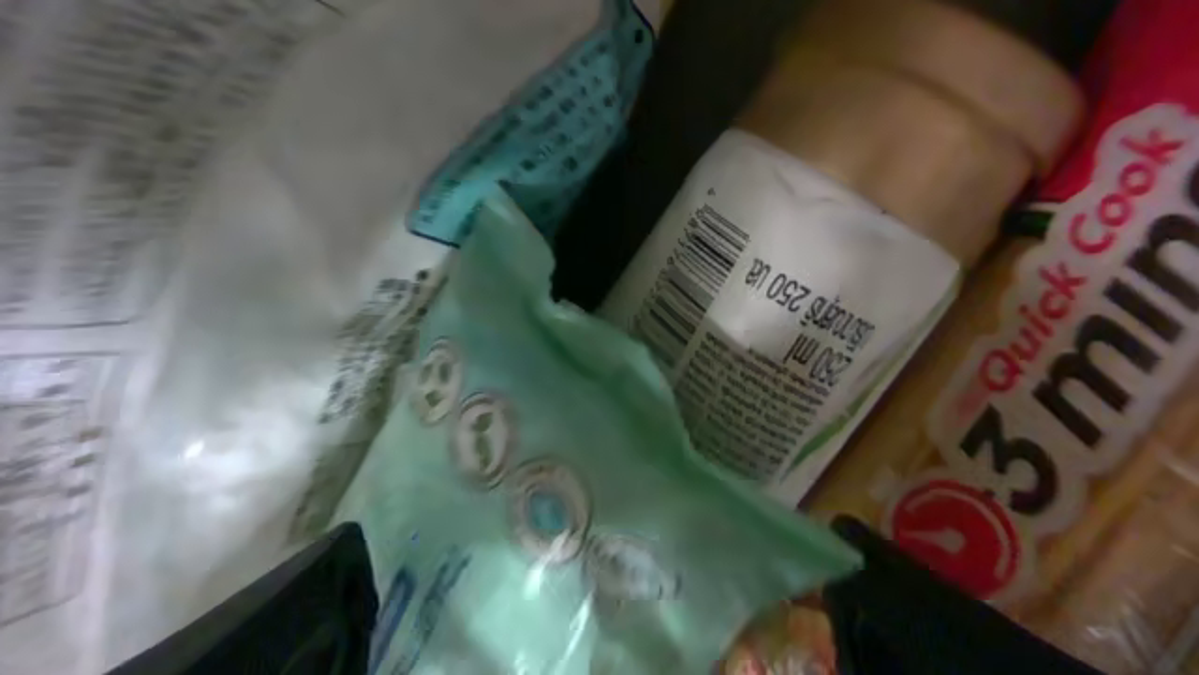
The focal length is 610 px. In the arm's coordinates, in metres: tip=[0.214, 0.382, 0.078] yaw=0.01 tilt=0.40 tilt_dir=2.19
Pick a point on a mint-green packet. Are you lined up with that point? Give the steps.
Mint-green packet: at (564, 497)
Where the gripper would land: (596, 554)
Offset right in the picture ≈ -0.003 m
Offset up in the picture ≈ 0.011 m
Picture right, in the arm's axes = (cos(yaw), sin(yaw)) = (cos(0.01), sin(0.01)) = (1.000, 0.010)
Picture up, in the arm's axes = (-sin(yaw), cos(yaw)) = (-0.010, 1.000)
Move = offset right × picture right + offset up × picture up = -0.003 × (1.000, 0.010) + 0.011 × (-0.010, 1.000) = (-0.003, 0.011) m
Goal = tip + move = (0.214, 0.382) + (-0.003, 0.011) = (0.211, 0.393) m
Length of the move = √((-0.003)² + 0.011²) = 0.011 m
Lined up (within 0.02 m)? 0.011 < 0.02, so yes
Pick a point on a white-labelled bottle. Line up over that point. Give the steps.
White-labelled bottle: at (795, 308)
Where the gripper would land: (596, 554)
Offset right in the picture ≈ 0.029 m
Offset up in the picture ≈ 0.039 m
Picture right, in the arm's axes = (cos(yaw), sin(yaw)) = (cos(0.01), sin(0.01)) = (1.000, 0.010)
Picture up, in the arm's axes = (-sin(yaw), cos(yaw)) = (-0.010, 1.000)
Move = offset right × picture right + offset up × picture up = 0.029 × (1.000, 0.010) + 0.039 × (-0.010, 1.000) = (0.029, 0.039) m
Goal = tip + move = (0.214, 0.382) + (0.029, 0.039) = (0.243, 0.421) m
Length of the move = √(0.029² + 0.039²) = 0.049 m
Lined up before moving (within 0.02 m)? 0.049 ≥ 0.02, so no
